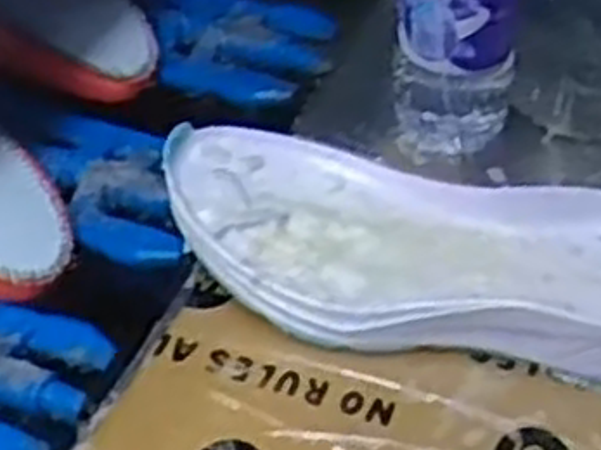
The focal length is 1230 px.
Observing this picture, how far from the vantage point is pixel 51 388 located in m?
0.620

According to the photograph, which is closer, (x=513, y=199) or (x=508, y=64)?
(x=513, y=199)

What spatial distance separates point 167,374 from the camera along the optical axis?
22.95 inches

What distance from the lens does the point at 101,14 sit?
773 mm

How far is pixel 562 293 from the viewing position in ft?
1.862

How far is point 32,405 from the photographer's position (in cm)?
61.5

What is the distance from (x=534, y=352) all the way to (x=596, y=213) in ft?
0.279

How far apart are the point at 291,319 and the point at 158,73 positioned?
0.276m

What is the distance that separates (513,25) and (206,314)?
215 millimetres

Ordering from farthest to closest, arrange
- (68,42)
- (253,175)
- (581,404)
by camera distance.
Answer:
(68,42), (253,175), (581,404)

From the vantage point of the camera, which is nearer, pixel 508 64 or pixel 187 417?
pixel 187 417

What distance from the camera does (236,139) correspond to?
0.628m

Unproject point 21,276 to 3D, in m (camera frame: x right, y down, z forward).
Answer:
(-0.149, 0.027, 0.666)

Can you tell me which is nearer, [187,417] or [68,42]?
[187,417]

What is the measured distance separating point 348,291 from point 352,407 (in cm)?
5.6

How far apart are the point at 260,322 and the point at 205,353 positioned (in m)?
0.031

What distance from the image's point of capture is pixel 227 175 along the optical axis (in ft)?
2.025

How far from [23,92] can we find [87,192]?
0.354 feet

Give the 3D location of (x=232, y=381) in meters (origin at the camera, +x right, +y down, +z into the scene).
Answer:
(-0.032, 0.074, 0.580)

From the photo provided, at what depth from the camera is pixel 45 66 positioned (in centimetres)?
76.9

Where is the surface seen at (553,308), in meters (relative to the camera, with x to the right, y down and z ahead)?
(0.116, 0.038, 0.559)

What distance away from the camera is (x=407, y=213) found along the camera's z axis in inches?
24.07

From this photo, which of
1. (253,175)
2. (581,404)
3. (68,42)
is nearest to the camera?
(581,404)
